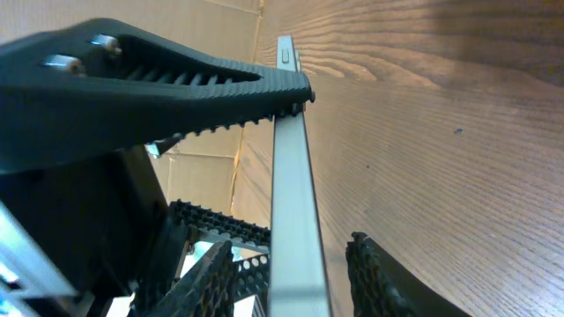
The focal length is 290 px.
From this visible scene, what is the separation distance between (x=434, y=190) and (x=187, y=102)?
0.199 m

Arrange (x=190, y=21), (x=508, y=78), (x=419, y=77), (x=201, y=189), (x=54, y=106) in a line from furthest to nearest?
(x=201, y=189), (x=190, y=21), (x=419, y=77), (x=508, y=78), (x=54, y=106)

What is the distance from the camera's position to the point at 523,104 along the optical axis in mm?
159

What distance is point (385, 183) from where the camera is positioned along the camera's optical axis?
0.257 meters

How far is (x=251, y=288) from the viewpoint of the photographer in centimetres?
12.1

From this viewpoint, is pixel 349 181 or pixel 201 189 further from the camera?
pixel 201 189

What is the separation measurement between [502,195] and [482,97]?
6.3 centimetres

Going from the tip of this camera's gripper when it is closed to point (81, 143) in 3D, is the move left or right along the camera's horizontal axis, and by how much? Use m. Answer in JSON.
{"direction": "left", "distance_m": 0.042}

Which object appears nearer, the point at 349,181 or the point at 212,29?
the point at 349,181

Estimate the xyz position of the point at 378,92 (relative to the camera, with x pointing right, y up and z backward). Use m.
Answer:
(0.096, 0.063, -0.275)

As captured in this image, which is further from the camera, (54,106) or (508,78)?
(508,78)

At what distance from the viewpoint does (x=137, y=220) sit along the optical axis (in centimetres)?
12.8

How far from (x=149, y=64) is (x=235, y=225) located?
0.276 feet

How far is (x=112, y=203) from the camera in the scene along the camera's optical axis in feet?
0.372

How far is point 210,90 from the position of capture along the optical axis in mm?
76

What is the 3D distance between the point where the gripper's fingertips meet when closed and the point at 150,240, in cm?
7.5

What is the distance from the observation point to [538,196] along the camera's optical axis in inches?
5.90

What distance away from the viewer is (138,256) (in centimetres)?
13.0

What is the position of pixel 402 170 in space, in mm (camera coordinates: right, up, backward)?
(103, -11, -240)

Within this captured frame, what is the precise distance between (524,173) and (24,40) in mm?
220

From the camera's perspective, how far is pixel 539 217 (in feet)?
0.487

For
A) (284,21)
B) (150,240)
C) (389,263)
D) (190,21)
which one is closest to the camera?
(389,263)

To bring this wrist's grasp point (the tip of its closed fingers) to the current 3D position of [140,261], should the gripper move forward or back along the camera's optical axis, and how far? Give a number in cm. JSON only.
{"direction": "forward", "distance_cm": 3.5}

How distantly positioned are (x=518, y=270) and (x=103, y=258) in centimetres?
20.4

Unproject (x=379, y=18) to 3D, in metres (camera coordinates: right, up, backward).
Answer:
(0.099, 0.138, -0.282)

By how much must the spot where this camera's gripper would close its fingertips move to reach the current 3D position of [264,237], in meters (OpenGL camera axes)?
(-0.007, -0.003, -0.041)

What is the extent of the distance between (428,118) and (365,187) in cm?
9.2
